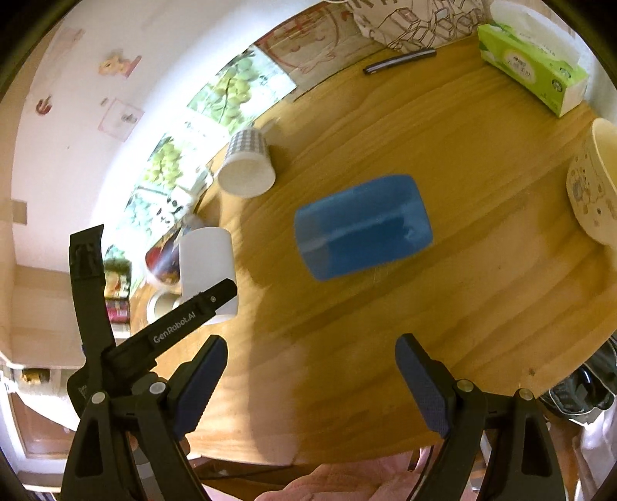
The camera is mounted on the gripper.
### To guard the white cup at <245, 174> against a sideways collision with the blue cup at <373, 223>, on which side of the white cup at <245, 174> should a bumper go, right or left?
right

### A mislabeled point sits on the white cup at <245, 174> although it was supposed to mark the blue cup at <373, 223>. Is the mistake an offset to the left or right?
left

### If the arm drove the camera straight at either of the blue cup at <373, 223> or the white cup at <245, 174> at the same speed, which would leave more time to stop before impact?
the white cup

